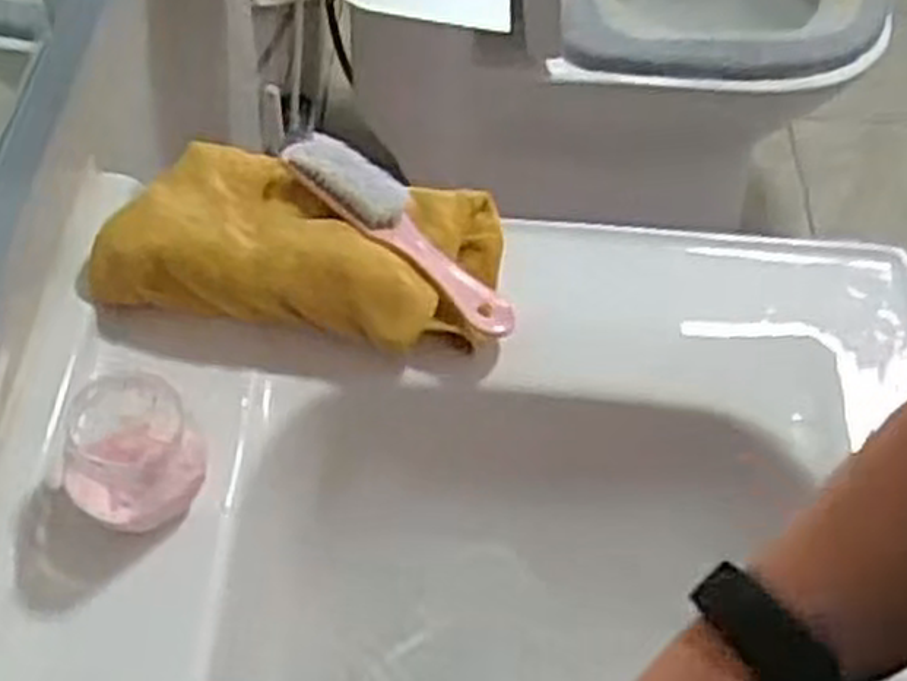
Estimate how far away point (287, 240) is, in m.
0.602
